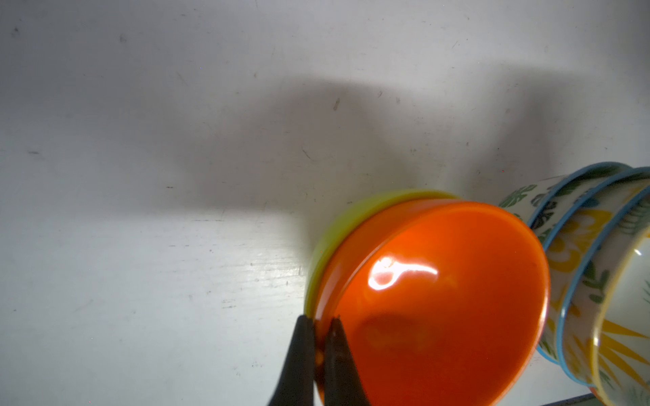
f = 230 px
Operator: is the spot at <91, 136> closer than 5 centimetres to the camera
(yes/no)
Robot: no
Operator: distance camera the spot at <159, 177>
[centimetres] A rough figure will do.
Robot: I'd say 13 centimetres.
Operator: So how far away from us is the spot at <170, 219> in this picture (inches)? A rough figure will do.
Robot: It's 5 inches away.
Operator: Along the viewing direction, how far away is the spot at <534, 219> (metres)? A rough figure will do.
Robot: The depth is 0.13 metres.
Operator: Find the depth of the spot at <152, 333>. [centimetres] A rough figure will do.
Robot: The camera is 15 centimetres from the spot at <152, 333>.
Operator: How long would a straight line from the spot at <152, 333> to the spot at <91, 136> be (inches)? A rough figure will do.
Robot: The distance is about 5 inches.
